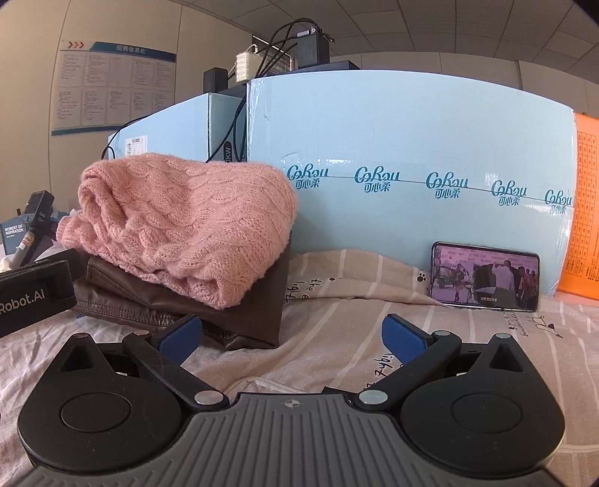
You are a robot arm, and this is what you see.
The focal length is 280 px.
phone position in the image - [485, 277]
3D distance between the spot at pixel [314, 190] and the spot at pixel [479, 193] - 20.9 cm.
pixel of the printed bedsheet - [374, 330]
